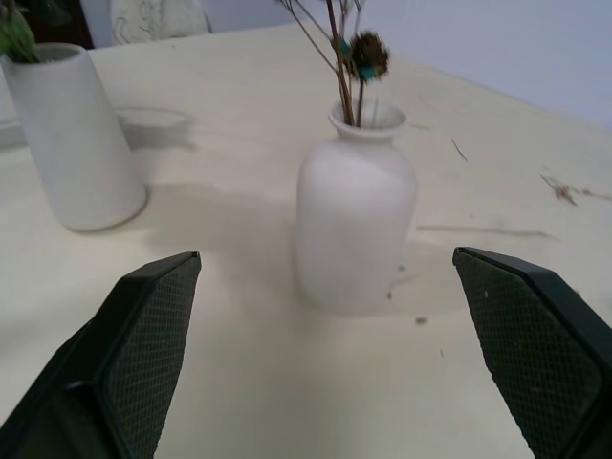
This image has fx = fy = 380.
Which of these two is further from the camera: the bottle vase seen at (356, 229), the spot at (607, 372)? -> The bottle vase seen at (356, 229) is deeper.
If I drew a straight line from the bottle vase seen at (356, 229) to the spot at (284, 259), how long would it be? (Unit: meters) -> My estimate is 0.100 meters.
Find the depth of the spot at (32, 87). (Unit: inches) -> Approximately 10.1 inches.
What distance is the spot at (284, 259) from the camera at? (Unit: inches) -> Estimated at 12.4 inches.
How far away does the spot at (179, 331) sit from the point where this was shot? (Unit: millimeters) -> 86 millimeters from the camera.
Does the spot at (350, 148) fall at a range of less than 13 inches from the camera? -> yes
